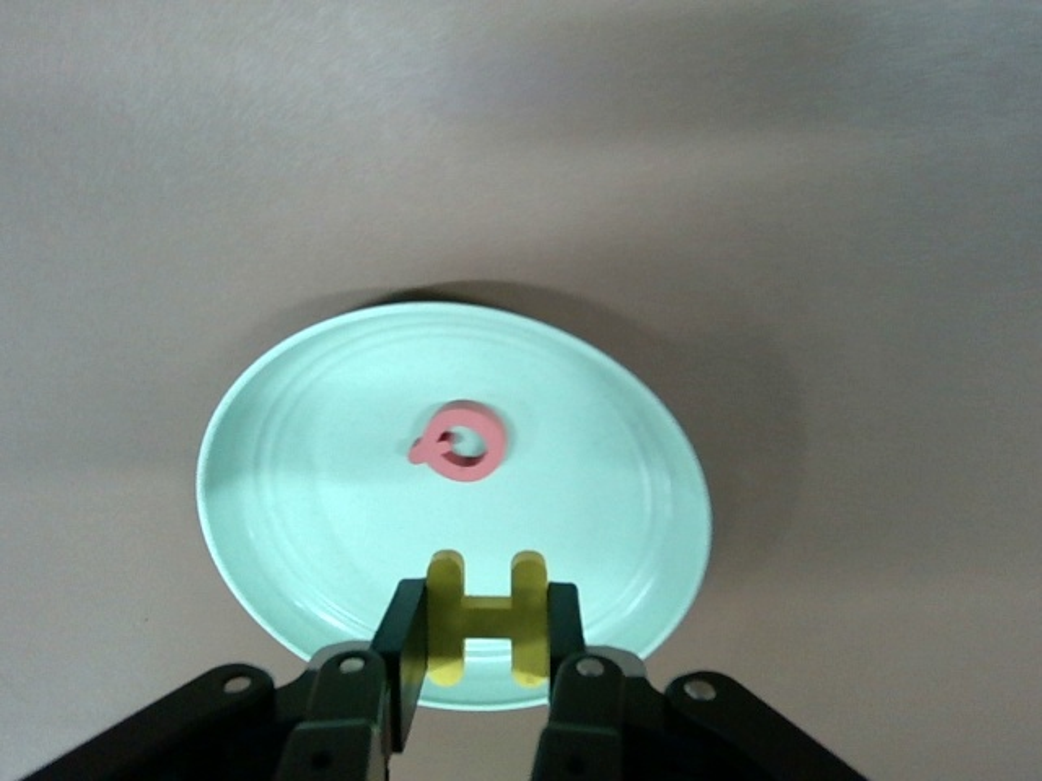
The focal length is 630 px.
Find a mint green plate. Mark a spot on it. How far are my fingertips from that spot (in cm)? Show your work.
Where the fingertips would meet: pixel (486, 636), depth ~ 16.4 cm
Mint green plate: pixel (319, 513), depth ~ 27.3 cm
Forward = object depth - fingertip depth = 27.3 - 16.4 = 10.9 cm
Right of the fingertips ~ -7.9 cm
Down from the fingertips ~ -1.2 cm
Straight-line distance = sqrt(forward**2 + right**2 + down**2) = sqrt(10.9**2 + (-7.9)**2 + (-1.2)**2) = 13.5 cm
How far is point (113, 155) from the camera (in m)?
0.212
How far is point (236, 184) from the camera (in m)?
0.214
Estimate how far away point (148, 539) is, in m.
0.292
